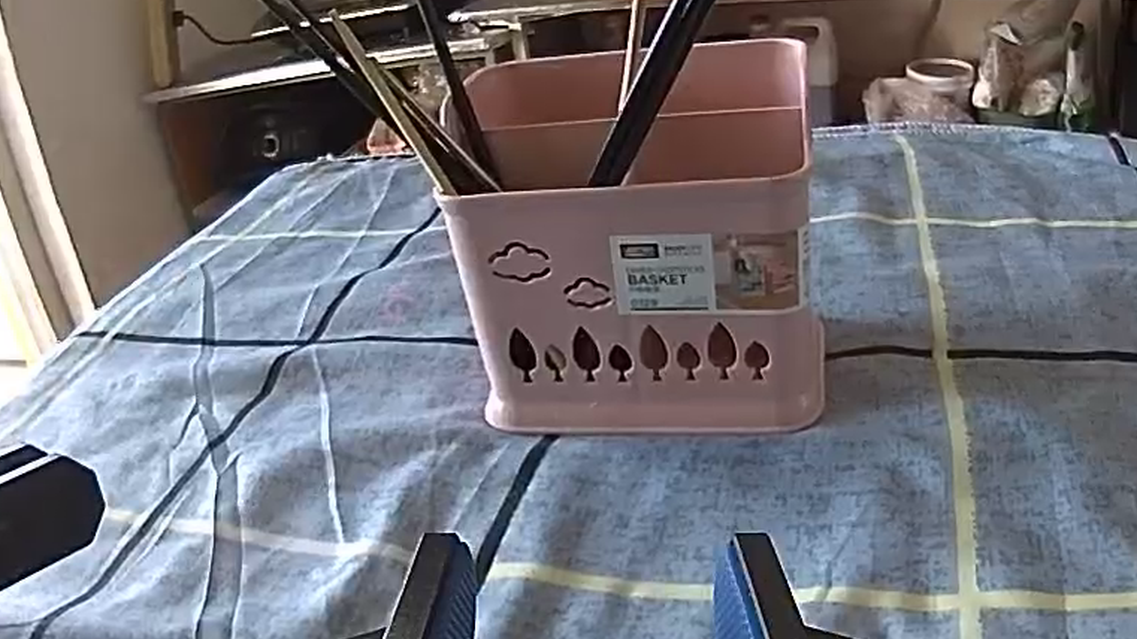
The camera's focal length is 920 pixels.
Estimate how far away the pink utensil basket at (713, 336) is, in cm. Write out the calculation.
True size ≈ 13.8 cm
Opposite edges: (455, 254), (807, 233)
Size in pixels = √((807 - 455)² + (254 - 233)²) = 353 px
Depth = focal length × true size / size in pixels = 920 × 13.8 / 353 = 36.0 cm
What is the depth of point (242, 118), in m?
1.691
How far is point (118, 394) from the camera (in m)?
0.476
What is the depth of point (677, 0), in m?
0.289
